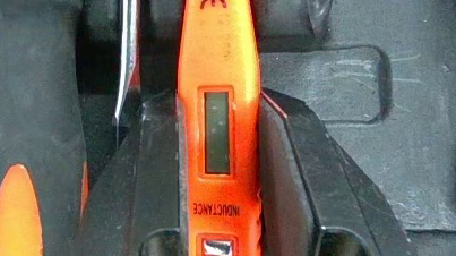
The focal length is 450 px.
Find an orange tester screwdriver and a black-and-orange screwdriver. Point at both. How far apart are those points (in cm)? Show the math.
Orange tester screwdriver: pixel (215, 90), depth ≈ 8.6 cm
Black-and-orange screwdriver: pixel (31, 147), depth ≈ 8.8 cm
Offset in the image plane ≈ 3.8 cm
Depth offset = 8.8 - 8.6 = 0.2 cm
Total distance = √(offset in the image plane² + depth offset²) = √(3.8² + 0.2²) = 3.8 cm
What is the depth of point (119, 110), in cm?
9.8
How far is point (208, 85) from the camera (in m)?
0.086
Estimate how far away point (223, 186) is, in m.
0.084
